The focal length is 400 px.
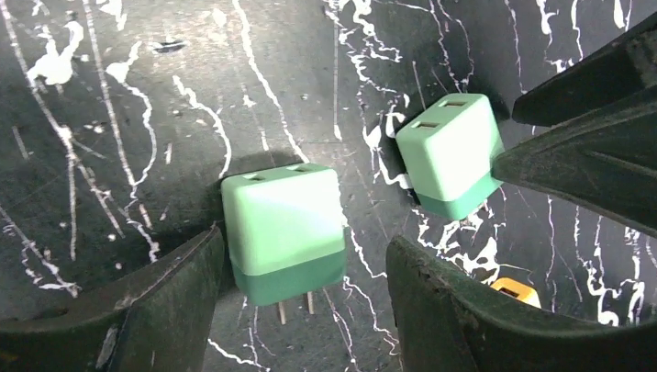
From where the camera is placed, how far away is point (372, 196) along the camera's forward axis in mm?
189

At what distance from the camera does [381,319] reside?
0.208m

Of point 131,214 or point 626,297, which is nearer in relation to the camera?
point 131,214

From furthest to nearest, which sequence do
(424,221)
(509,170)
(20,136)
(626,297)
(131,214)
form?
1. (626,297)
2. (424,221)
3. (509,170)
4. (131,214)
5. (20,136)

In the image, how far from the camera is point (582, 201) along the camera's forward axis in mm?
167

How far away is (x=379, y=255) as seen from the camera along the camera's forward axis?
7.84 inches

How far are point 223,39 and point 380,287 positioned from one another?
0.450 ft

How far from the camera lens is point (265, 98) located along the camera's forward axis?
0.154 metres

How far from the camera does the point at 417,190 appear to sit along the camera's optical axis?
19.3 cm

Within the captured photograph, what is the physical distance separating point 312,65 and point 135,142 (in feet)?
0.244

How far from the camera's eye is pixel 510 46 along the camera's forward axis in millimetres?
215

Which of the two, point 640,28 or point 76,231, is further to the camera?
point 640,28

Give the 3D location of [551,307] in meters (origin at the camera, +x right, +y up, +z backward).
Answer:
(0.160, -0.087, -0.289)

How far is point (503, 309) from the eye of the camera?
0.259 ft

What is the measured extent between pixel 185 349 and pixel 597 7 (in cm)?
28.7

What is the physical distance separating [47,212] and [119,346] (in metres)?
0.082

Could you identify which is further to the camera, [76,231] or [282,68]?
[282,68]

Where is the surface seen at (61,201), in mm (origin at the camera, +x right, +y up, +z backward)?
(-89, -5, -126)

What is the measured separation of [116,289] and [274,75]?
0.324ft

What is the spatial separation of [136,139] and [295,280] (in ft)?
0.247

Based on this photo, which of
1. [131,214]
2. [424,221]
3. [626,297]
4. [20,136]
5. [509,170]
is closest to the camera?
[20,136]

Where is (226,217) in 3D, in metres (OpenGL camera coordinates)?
(-0.038, -0.011, -0.145)

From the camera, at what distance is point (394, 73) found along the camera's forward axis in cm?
18.2
